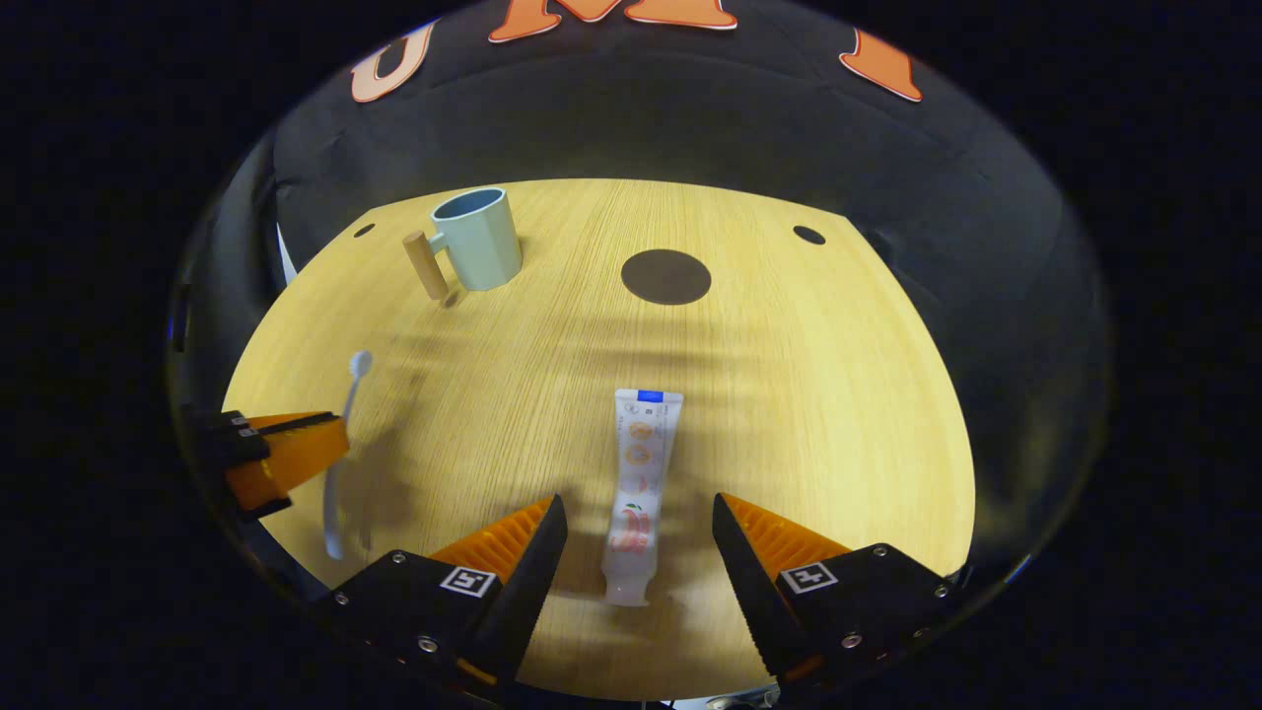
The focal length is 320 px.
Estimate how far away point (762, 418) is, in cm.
22.9
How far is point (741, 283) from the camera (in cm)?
32.2
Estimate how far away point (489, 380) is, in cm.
24.5
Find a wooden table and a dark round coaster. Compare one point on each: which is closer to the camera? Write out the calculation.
Wooden table: pixel (808, 394), depth: about 24.1 cm
Dark round coaster: pixel (666, 276), depth: about 32.3 cm
Depths: 24.1 < 32.3
Closer to the camera: wooden table
